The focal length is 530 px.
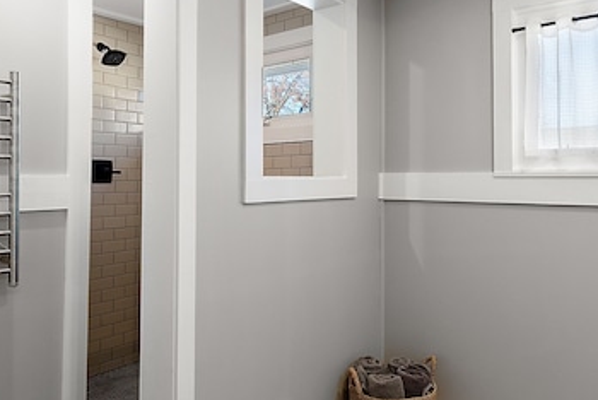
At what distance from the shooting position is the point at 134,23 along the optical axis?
3.60 metres

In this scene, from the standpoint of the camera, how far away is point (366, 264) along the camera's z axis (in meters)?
2.68

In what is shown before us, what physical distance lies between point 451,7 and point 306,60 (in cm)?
110

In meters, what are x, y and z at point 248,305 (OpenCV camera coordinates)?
(-0.19, 0.40, 2.10)

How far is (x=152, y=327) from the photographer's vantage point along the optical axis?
6.26 ft

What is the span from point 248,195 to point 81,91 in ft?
3.23

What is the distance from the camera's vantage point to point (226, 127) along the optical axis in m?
1.97

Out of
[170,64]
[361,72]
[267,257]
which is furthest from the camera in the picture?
[361,72]

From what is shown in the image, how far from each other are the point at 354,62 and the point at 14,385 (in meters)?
2.01

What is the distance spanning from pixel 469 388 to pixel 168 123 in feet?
5.98

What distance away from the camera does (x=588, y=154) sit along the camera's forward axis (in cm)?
209

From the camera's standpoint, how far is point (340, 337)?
2.55 m

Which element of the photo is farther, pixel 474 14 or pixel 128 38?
pixel 128 38

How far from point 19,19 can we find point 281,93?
1584mm

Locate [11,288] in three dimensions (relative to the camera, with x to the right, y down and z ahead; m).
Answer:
(-1.15, 0.35, 2.29)

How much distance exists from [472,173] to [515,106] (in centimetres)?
36

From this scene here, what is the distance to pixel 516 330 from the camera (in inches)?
90.7

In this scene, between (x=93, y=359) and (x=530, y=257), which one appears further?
(x=93, y=359)

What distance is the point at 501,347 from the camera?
2.35 metres

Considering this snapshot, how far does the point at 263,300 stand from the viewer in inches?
85.1

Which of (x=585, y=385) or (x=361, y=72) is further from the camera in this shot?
(x=361, y=72)

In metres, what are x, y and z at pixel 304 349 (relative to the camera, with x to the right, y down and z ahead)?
(0.04, 0.66, 2.37)

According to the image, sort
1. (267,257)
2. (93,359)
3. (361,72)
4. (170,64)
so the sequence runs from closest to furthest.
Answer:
1. (170,64)
2. (267,257)
3. (361,72)
4. (93,359)
